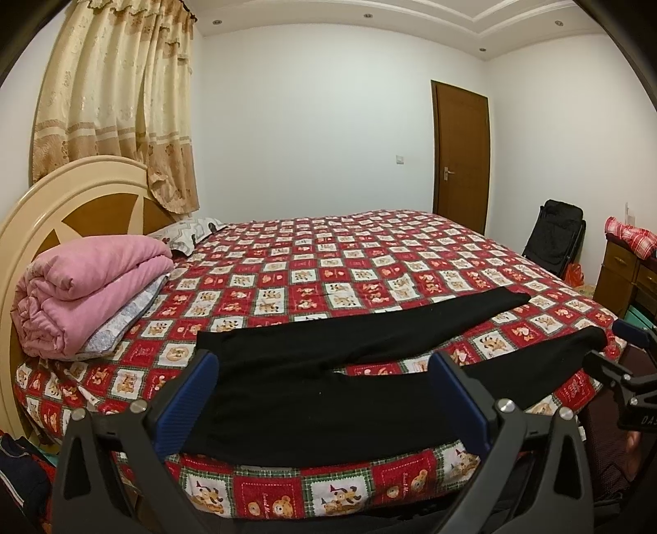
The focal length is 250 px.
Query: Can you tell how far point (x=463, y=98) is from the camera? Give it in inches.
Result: 80.9in
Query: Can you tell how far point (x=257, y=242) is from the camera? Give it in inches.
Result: 46.1in
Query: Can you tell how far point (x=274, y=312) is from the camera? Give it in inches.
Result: 23.9in
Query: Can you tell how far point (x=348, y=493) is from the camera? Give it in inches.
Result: 9.6in
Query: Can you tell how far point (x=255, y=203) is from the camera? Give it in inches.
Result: 94.4in
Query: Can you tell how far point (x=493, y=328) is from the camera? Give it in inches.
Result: 18.2in
